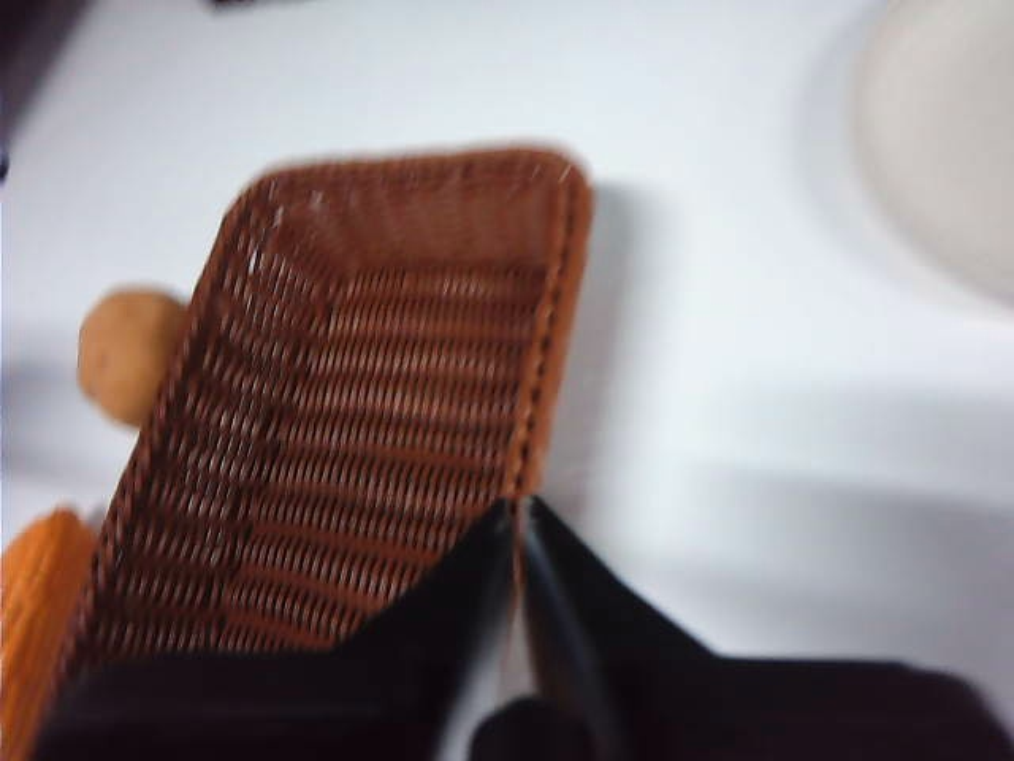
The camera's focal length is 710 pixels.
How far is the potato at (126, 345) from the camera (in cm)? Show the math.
Real size ≈ 6.6 cm
Edge pixels: (96, 408), (153, 289)
Size in the image = √((153 - 96)² + (408 - 289)²) = 132 px
Distance = focal length · real size / size in the image = 710 · 6.6 / 132 = 35.5 cm
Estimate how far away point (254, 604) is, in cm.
32.3
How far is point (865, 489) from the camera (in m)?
0.27
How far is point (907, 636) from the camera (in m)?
0.24
